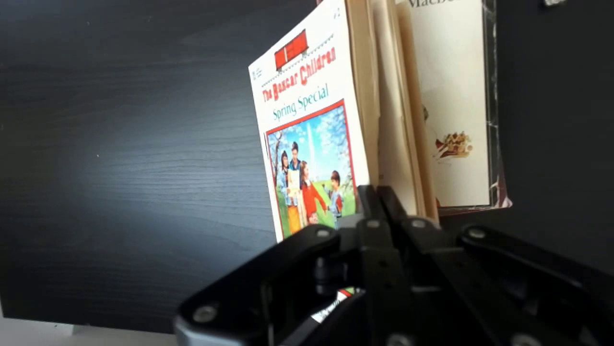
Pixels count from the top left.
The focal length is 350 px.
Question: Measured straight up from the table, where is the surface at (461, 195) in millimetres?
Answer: 27

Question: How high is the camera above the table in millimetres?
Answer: 282

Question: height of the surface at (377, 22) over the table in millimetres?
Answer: 102

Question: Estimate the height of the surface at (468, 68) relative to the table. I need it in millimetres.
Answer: 28

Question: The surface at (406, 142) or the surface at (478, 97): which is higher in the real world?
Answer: surface at (406, 142)

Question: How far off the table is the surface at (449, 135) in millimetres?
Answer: 28

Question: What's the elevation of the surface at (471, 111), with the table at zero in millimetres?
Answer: 28

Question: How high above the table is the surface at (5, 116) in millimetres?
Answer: 0

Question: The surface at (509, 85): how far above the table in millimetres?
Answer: 0

